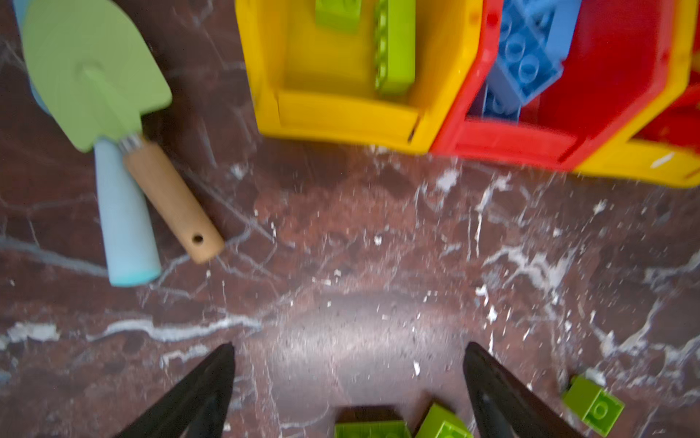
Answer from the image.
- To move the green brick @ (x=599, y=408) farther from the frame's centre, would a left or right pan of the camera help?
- Left.
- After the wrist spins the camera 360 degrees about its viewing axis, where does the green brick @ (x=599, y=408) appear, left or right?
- Right.
